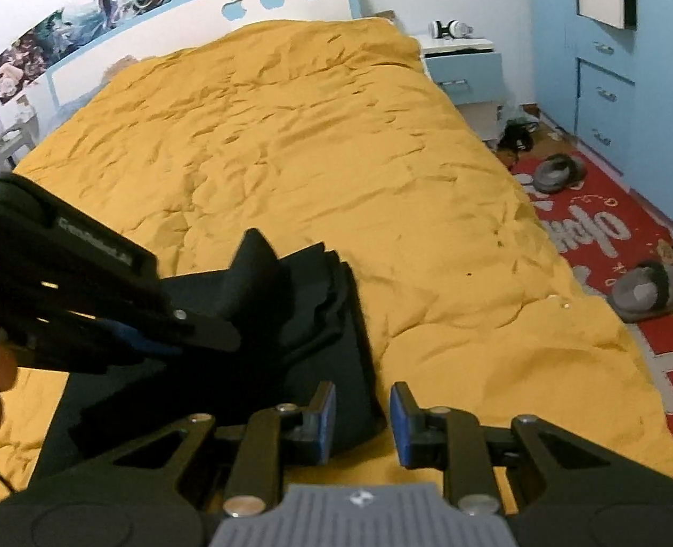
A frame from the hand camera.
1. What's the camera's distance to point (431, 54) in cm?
127.8 centimetres
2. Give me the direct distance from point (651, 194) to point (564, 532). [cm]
143.4 centimetres
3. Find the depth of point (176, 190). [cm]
56.7 centimetres
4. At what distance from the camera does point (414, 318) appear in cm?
27.4 centimetres
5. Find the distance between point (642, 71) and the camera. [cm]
83.1 centimetres
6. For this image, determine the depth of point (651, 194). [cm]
100.4 centimetres
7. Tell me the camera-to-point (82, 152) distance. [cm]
106.0 centimetres
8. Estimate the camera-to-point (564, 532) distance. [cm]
4.2 centimetres
